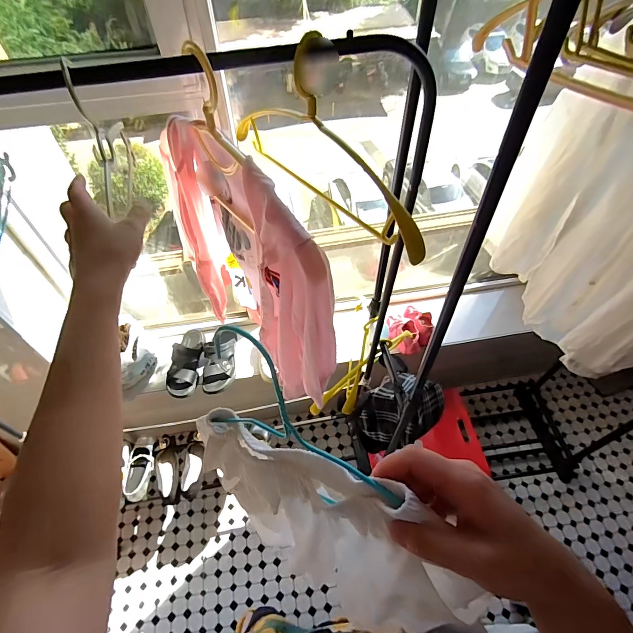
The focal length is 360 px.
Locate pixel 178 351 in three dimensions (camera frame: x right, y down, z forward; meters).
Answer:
(-0.485, 0.123, 1.244)

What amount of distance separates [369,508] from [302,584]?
529 mm

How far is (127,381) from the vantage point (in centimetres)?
111.2

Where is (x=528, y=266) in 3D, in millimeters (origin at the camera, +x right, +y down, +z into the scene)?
(583, -137, 1027)

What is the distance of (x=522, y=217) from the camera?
0.992m

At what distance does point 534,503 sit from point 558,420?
404mm

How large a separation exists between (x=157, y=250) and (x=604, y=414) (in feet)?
7.938

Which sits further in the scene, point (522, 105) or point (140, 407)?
point (140, 407)

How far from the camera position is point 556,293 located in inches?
36.84

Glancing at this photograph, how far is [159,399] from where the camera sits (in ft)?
4.751

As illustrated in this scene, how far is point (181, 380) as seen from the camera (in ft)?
3.981

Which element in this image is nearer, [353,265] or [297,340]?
[297,340]

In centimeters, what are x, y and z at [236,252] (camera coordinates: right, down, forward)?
(-12.5, -9.9, 56.6)

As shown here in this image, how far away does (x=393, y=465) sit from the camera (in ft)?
0.788

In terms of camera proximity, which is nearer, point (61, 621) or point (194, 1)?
point (61, 621)

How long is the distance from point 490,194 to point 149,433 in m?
1.320

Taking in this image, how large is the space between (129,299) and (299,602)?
4.513ft

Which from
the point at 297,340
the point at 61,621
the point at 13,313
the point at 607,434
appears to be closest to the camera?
the point at 61,621

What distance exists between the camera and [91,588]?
0.750ft

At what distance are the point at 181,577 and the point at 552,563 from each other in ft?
4.542

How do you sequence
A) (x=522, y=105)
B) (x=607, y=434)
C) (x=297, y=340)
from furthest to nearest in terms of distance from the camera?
(x=607, y=434)
(x=297, y=340)
(x=522, y=105)

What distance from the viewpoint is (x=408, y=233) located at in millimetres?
414

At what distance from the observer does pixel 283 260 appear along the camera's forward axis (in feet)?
1.353
